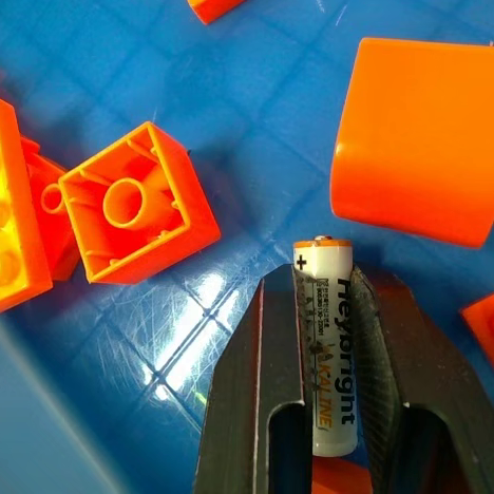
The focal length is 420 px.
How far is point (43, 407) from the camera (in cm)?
11.6
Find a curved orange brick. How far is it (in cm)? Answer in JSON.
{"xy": [431, 140], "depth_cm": 8.0}
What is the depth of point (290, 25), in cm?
12.3
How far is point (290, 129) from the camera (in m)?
0.117
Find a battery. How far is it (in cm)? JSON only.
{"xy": [327, 347], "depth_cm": 9.0}
